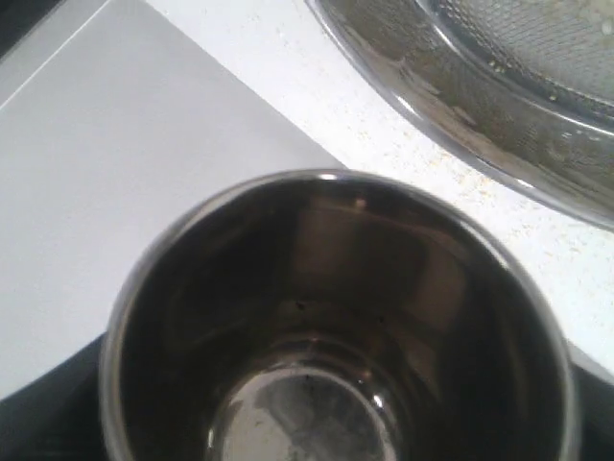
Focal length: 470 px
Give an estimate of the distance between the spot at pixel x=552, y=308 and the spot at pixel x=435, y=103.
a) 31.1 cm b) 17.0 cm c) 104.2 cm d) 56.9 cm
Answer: a
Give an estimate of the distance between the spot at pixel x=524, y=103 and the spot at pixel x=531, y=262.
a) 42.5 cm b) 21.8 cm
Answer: b
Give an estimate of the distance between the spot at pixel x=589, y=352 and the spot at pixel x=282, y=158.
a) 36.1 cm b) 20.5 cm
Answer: a
